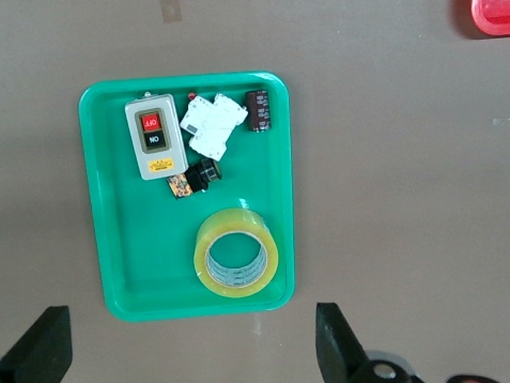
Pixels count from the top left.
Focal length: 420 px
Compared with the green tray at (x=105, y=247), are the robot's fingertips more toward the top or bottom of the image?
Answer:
Bottom
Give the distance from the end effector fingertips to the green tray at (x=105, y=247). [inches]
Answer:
Roughly 16.5 inches
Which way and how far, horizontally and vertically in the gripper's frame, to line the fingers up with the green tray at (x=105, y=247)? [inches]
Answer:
5.7 inches to the left, then 3.7 inches down
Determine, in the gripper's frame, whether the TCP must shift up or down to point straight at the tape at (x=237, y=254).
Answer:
Down
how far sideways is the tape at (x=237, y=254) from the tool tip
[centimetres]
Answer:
3.3 centimetres to the right
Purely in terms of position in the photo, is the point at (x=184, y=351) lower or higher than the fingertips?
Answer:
Lower
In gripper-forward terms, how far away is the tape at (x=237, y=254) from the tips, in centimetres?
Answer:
Roughly 42.2 centimetres
